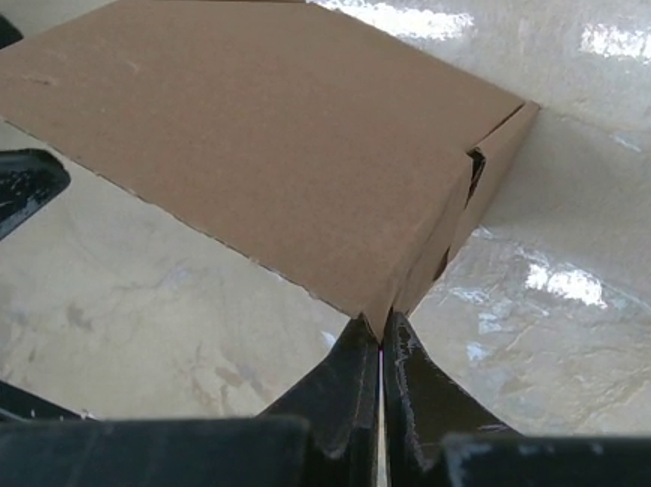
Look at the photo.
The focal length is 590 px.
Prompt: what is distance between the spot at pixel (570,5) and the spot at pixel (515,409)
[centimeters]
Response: Close to 17.5cm.

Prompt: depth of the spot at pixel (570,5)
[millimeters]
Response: 221mm or so.

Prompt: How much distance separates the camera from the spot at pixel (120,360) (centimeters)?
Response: 38.3cm.

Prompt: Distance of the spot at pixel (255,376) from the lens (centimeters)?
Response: The spot at pixel (255,376) sits about 33.3cm away.

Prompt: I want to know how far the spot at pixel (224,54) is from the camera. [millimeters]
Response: Around 160mm.

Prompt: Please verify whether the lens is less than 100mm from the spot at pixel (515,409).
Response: No.

